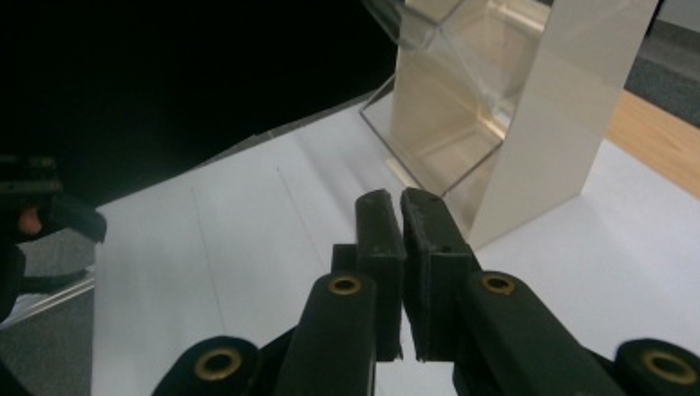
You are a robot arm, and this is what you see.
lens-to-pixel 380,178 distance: 393 millimeters
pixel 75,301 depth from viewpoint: 1183 millimeters
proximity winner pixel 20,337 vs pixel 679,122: pixel 679,122
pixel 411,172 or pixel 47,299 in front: pixel 411,172
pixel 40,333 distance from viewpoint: 1132 millimeters
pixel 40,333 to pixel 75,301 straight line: 111 millimeters
